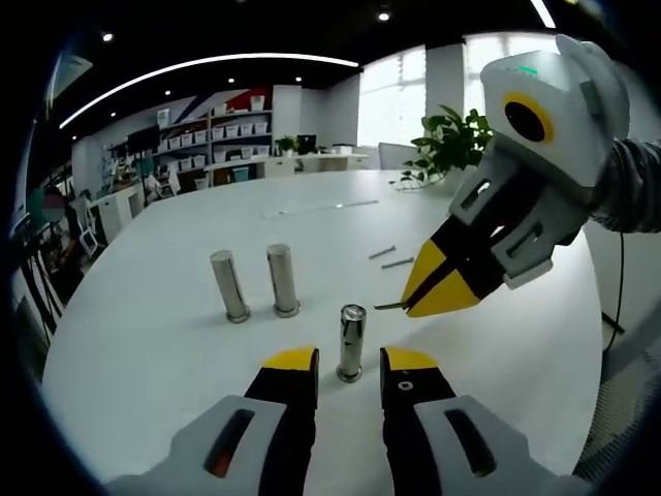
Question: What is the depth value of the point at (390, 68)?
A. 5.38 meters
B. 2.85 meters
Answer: B

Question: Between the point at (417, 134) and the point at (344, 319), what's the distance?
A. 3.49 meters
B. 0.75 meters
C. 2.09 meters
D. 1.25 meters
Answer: A

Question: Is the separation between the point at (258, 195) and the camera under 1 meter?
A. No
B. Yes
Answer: B

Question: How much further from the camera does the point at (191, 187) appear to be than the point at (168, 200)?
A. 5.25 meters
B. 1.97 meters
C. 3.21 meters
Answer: C

